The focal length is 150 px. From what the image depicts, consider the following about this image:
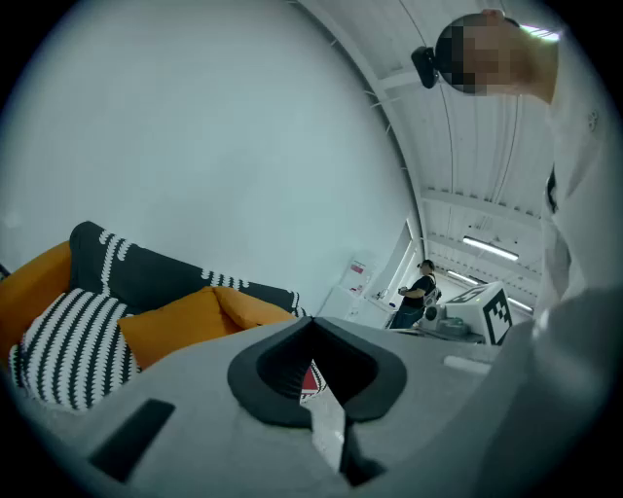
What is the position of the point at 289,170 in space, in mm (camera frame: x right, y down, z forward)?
(-149, -516, 930)

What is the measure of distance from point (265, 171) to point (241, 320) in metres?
0.823

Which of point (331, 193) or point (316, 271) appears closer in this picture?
point (331, 193)

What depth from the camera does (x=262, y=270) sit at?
1.018 metres

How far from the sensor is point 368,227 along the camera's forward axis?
172.4 centimetres

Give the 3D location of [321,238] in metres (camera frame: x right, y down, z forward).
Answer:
(0.090, -0.068, 1.294)

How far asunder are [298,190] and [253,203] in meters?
0.341

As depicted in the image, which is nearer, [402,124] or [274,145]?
[274,145]

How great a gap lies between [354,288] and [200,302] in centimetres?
132.3

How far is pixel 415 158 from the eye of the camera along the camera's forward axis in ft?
5.780

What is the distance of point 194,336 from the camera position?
43.0 centimetres

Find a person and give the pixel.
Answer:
(419,293)

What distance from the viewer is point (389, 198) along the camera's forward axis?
1.899 metres

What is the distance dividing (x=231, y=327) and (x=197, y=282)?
34.0 cm

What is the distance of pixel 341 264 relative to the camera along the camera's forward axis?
5.195 ft

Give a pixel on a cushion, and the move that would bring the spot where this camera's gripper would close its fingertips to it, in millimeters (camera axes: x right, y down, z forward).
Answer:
(186,316), offset (-549, 252, 376)

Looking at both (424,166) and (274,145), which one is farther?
(424,166)

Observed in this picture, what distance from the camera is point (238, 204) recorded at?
0.796 m

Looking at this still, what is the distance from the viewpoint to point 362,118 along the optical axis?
3.881 feet
